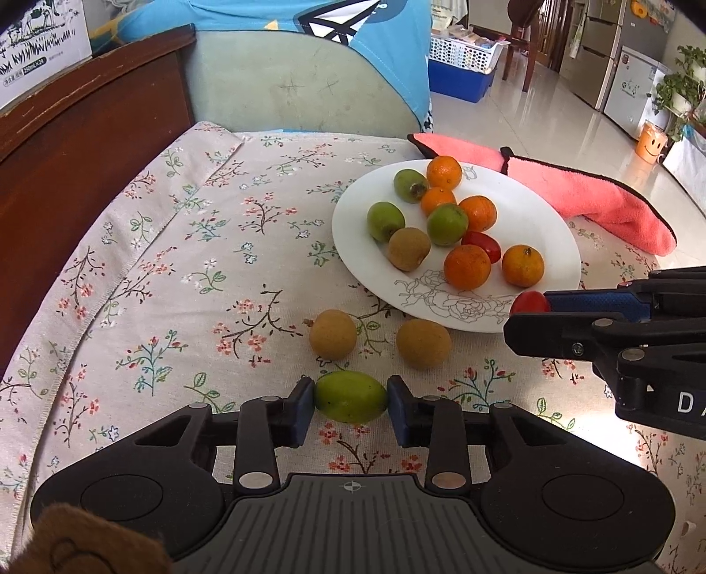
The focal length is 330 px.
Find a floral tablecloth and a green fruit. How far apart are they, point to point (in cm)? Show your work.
Floral tablecloth: pixel (177, 274), depth ≈ 23.0 cm
Green fruit: pixel (351, 396), depth ≈ 13.8 cm
Offset in the image plane ≈ 15.0 cm
Depth offset = 23.0 - 13.8 = 9.2 cm
Straight-line distance = sqrt(offset in the image plane^2 + depth offset^2) = sqrt(15.0^2 + 9.2^2) = 17.6 cm
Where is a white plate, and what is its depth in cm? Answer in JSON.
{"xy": [551, 229], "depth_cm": 24.6}
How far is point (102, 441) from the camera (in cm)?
14.8
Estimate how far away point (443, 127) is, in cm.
117.1
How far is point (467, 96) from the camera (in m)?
1.406
